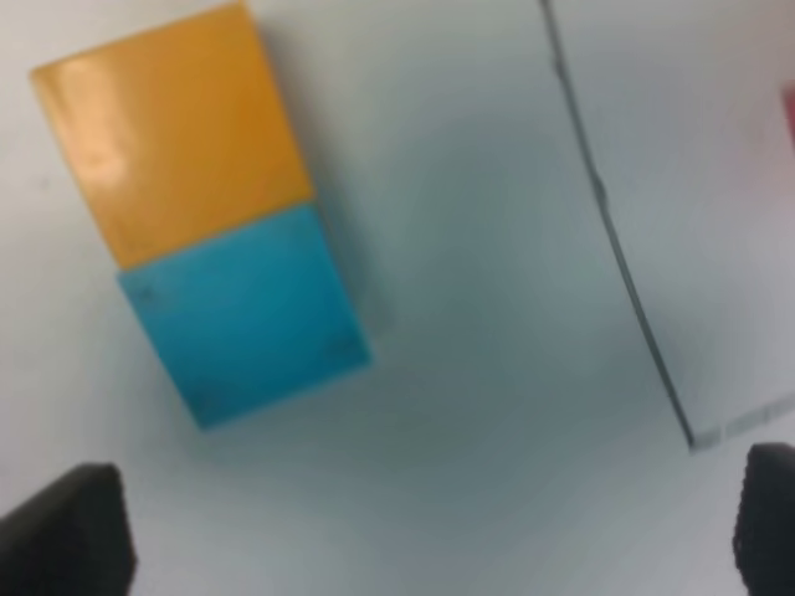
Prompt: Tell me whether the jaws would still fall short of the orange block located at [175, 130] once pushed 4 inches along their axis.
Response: no

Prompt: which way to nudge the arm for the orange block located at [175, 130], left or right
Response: left

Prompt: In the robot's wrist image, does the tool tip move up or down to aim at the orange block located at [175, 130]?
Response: up

